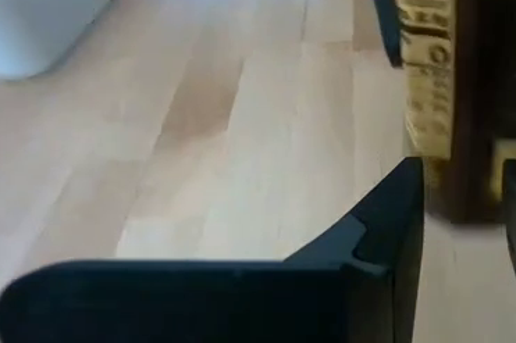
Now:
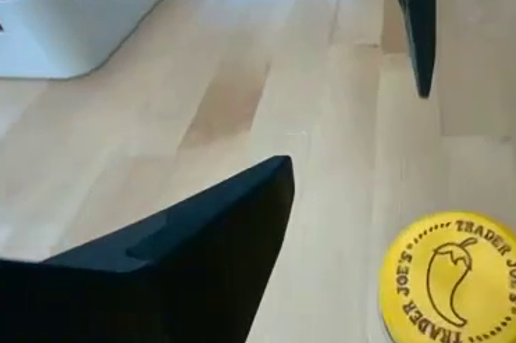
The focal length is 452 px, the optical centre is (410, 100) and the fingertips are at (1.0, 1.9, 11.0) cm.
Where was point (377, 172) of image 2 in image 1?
[356, 172]
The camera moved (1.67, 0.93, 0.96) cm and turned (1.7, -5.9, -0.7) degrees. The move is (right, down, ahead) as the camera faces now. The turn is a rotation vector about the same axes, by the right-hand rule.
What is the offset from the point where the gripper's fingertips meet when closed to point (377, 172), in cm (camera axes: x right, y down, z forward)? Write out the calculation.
Same point in image 1: (356, 172)
Lens distortion: small
With the camera's turn undone = (356, 172) rotated by (-1.7, 5.9, 0.7) degrees = (402, 185)
Shift in x = 402 - 377 = 25 px
Pixels from centre = 402 - 410 = -8 px
Depth = (focal length · move right - pixels from centre · move ahead) / shift = (452 · 1.67 - (-8) · 0.96) / 25 = (754.84 - (-7.68)) / 25 = 762.52 / 25 = 30.5 cm
Right of the camera = (x - centre x) · depth / focal length = (377 - 410) · 30.5 / 452 = -2.2 cm
Down from the camera = (y - centre y) · depth / focal length = (172 - 100) · 30.5 / 452 = 4.9 cm
Offset = (right, down, depth) - fingertips = (-2.2, 4.9, 30.5) - (1.0, 1.9, 11.0) = (-3.2, 3.0, 19.5) cm
Would closing now pinch that exact spot? no
